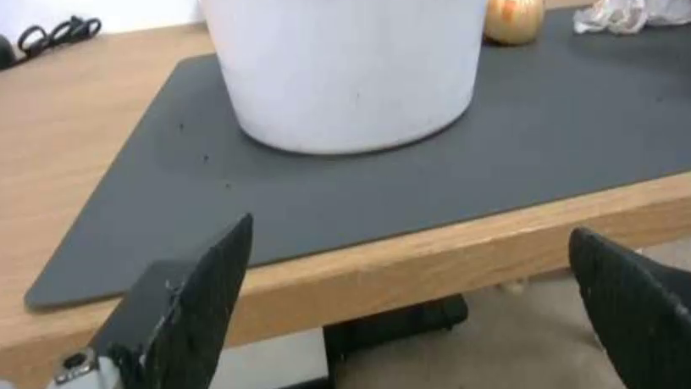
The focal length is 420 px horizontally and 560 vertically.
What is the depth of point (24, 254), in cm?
23.6
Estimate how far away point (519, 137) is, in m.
0.29
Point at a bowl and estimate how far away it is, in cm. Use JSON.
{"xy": [345, 37], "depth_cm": 24.0}
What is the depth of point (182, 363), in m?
0.09
